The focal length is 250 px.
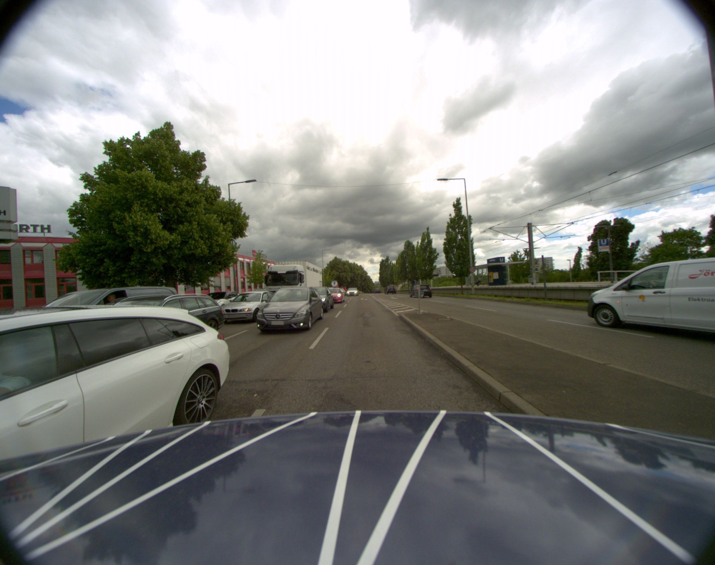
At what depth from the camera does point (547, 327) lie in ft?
28.1

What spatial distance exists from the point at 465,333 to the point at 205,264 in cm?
1870

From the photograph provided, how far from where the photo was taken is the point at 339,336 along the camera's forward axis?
817 cm

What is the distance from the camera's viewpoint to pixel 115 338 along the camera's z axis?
2159mm

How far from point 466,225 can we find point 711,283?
22.0 meters

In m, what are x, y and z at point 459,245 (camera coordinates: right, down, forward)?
(10.18, -4.06, 25.48)

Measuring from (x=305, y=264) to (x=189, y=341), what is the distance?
17.6 metres

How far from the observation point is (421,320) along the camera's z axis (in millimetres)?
10018

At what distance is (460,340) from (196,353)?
19.0 ft

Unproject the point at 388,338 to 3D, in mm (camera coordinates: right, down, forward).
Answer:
(926, 1623, 7749)

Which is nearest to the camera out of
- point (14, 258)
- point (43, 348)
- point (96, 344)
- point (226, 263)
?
point (43, 348)

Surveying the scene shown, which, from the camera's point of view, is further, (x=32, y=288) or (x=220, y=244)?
(x=32, y=288)

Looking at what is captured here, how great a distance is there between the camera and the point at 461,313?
1264 cm

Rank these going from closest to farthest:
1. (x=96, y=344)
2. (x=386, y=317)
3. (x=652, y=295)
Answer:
(x=96, y=344) < (x=652, y=295) < (x=386, y=317)

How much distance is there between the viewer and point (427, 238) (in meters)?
37.1

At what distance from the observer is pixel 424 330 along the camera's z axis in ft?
26.1

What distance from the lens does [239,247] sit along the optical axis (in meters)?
20.5

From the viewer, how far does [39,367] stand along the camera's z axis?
5.25 feet

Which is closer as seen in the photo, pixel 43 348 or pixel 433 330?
pixel 43 348

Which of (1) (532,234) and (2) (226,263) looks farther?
(1) (532,234)

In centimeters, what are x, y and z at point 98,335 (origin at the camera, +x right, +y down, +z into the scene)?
(-213, 41, 205)

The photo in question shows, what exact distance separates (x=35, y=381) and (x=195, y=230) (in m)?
15.1

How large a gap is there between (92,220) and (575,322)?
23.1 meters
